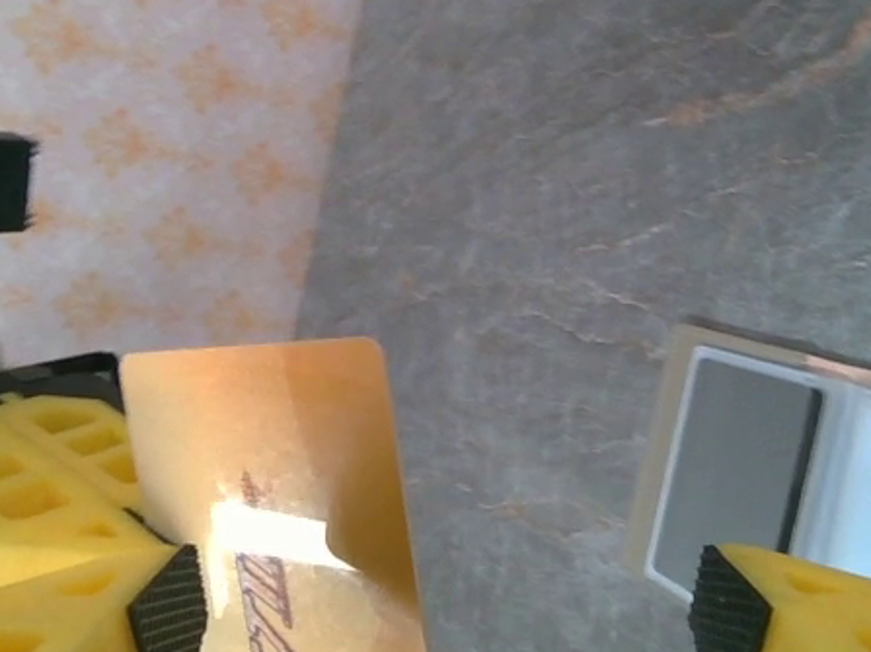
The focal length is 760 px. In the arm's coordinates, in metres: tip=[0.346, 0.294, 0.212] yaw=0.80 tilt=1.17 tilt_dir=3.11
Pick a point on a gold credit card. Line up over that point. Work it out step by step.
Gold credit card: pixel (301, 534)
Spot straight below the gripper: (447, 579)
Offset right in the picture ~ -0.015 m
Offset up in the picture ~ 0.006 m
Picture right, in the arm's axes = (cos(yaw), sin(yaw)) = (cos(0.80), sin(0.80)) = (0.697, 0.717)
Picture up, in the arm's axes = (-sin(yaw), cos(yaw)) = (-0.717, 0.697)
Move = offset right * picture right + offset up * picture up = -0.015 * (0.697, 0.717) + 0.006 * (-0.717, 0.697) = (-0.015, -0.007) m
Goal = tip + move = (0.346, 0.294) + (-0.015, -0.007) = (0.331, 0.287) m
Length of the move = sqrt((-0.015)**2 + (-0.007)**2) = 0.017 m
Lined up to begin with (within 0.02 m)? 0.017 < 0.02, so yes
